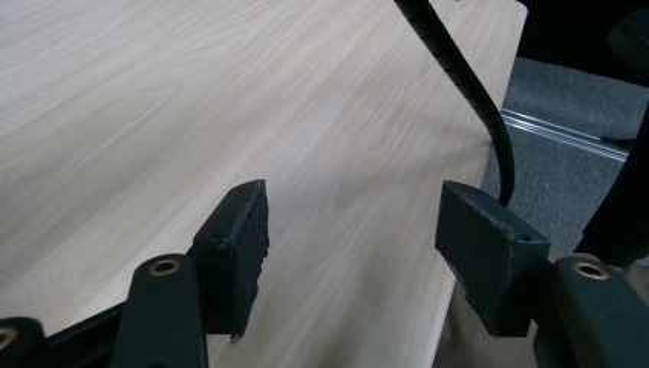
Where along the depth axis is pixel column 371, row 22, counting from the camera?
0.332 m.
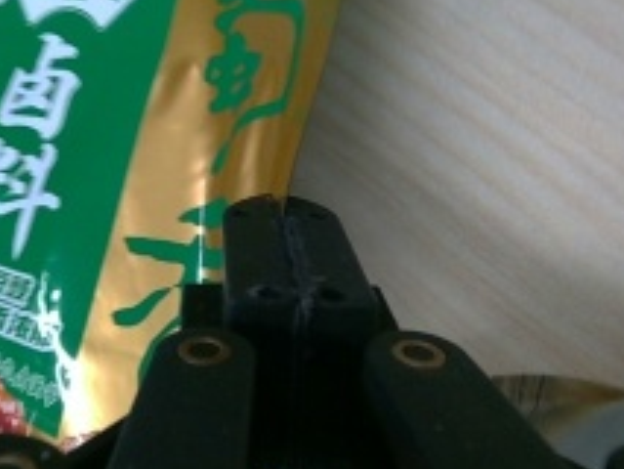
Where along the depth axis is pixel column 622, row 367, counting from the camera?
0.120 m.
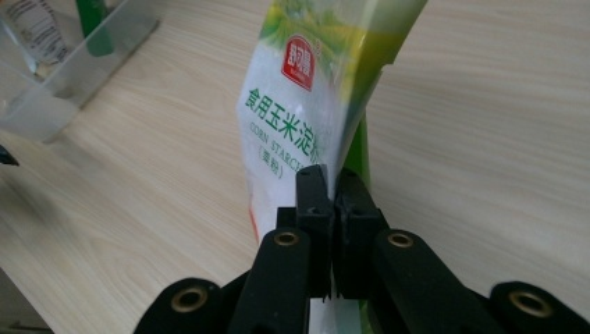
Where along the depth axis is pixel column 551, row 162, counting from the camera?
0.203 m.
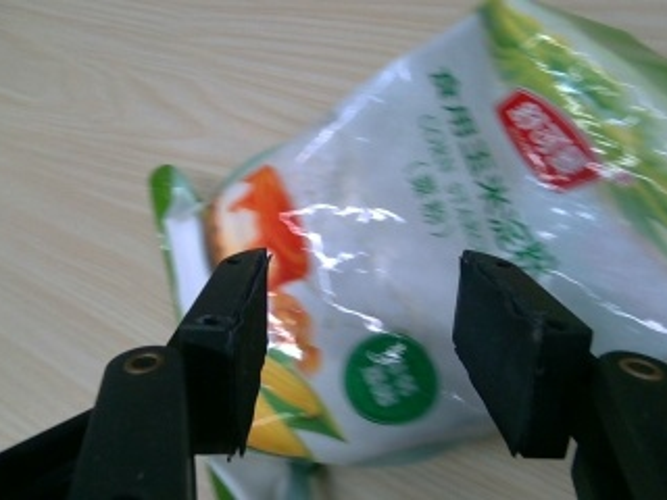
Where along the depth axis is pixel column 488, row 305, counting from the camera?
0.084 m.
